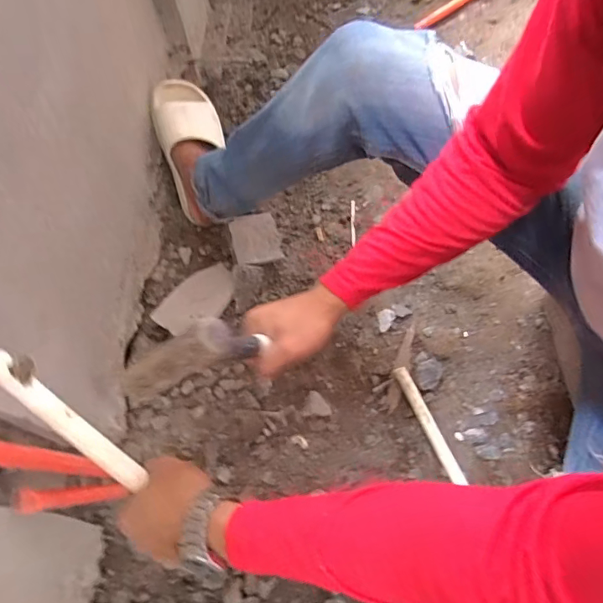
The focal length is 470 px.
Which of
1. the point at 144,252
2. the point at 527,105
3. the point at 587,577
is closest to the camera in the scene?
the point at 587,577

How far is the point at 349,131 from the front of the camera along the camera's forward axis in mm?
563

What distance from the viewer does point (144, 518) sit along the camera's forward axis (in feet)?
1.264

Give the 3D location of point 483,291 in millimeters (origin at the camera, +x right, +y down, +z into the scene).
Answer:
(315, -17, 805)

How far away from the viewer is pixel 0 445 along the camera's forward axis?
426 mm

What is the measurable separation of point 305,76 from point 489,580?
0.540 metres

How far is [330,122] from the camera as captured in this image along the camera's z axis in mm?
567

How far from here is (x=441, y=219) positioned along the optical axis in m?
0.436

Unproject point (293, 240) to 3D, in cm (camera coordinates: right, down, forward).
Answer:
(-1.4, -11.6, 89.6)

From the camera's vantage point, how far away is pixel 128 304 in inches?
30.26

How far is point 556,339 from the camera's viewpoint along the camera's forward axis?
0.695 m

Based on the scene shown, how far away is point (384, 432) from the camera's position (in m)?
0.745

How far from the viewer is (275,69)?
1.135 m

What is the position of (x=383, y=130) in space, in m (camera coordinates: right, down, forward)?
(0.093, -0.193, 0.531)

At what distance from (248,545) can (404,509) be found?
0.119 metres

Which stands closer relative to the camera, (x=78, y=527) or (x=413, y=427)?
(x=78, y=527)

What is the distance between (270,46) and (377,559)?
1181 millimetres

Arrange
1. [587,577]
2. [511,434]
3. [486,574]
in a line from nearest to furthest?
[587,577] → [486,574] → [511,434]

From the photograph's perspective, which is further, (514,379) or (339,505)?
(514,379)

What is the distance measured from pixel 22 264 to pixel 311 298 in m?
0.327

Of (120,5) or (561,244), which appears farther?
(120,5)

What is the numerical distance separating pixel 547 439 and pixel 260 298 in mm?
523

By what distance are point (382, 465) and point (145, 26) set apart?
0.946 meters
